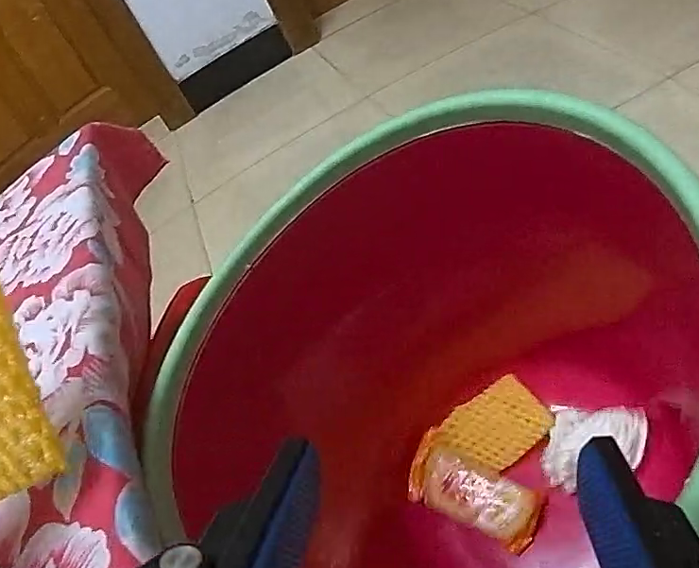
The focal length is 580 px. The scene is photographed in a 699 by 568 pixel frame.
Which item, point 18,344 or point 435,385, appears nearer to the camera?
point 18,344

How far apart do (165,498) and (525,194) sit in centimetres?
21.3

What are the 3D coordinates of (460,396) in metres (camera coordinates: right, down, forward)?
(0.080, 0.082, 0.412)

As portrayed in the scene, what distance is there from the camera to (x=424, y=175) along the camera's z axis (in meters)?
0.286

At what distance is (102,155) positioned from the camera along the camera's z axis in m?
0.414

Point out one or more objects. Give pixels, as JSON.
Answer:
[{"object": "white scrap", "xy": [594, 429]}, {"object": "orange snack packet", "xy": [478, 493]}]

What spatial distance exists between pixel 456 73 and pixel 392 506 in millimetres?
1158

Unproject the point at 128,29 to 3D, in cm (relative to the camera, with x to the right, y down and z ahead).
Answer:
(-66.5, -72.9, 149.2)

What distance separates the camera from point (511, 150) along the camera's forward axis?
253 millimetres

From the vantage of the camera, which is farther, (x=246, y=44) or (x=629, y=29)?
(x=246, y=44)

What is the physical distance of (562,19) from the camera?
1304mm

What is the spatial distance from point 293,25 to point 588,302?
1.614m

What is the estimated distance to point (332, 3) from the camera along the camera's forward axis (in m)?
1.872

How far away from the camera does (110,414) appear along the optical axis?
8.00 inches

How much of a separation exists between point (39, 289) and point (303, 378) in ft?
0.529

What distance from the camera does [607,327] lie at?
1.067ft

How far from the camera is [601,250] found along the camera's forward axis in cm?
26.6

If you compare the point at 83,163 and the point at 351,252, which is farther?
the point at 83,163
